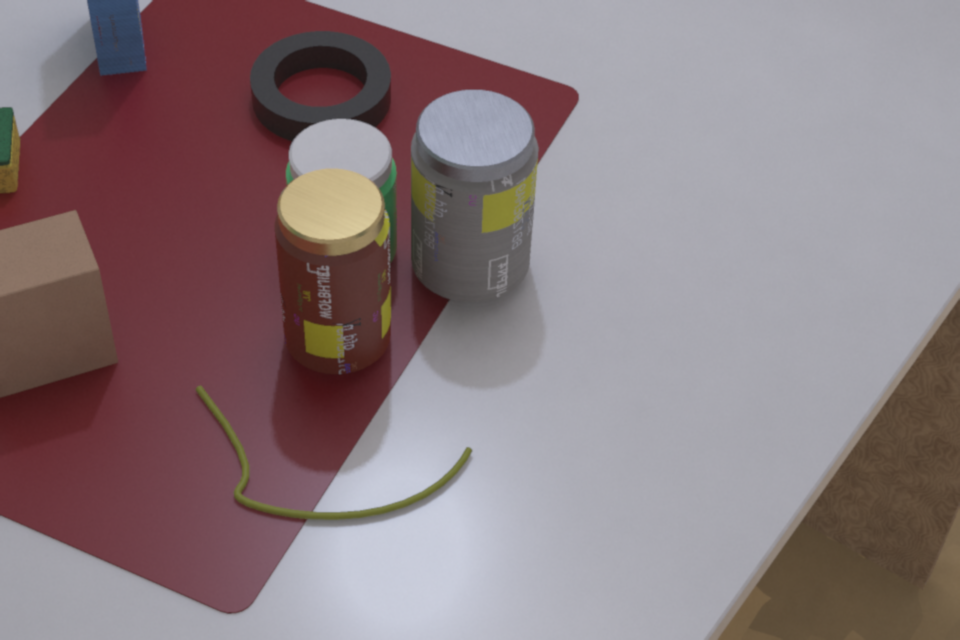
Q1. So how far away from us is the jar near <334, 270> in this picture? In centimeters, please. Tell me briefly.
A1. The jar near <334, 270> appears at a camera distance of 110 centimeters.

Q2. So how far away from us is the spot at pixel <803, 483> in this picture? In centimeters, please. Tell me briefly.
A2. The spot at pixel <803, 483> appears at a camera distance of 114 centimeters.

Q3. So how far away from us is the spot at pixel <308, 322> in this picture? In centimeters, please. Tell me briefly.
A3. The spot at pixel <308, 322> appears at a camera distance of 114 centimeters.

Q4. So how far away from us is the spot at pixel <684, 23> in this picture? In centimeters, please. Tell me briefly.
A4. The spot at pixel <684, 23> appears at a camera distance of 146 centimeters.

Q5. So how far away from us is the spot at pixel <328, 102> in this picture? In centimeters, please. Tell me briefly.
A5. The spot at pixel <328, 102> appears at a camera distance of 137 centimeters.

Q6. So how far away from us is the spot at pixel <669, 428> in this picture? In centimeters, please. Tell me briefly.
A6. The spot at pixel <669, 428> appears at a camera distance of 116 centimeters.

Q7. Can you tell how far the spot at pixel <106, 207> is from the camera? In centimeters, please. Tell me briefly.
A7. The spot at pixel <106, 207> lies at roughly 129 centimeters from the camera.

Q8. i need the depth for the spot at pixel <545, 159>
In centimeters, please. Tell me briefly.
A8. The depth of the spot at pixel <545, 159> is 134 centimeters.

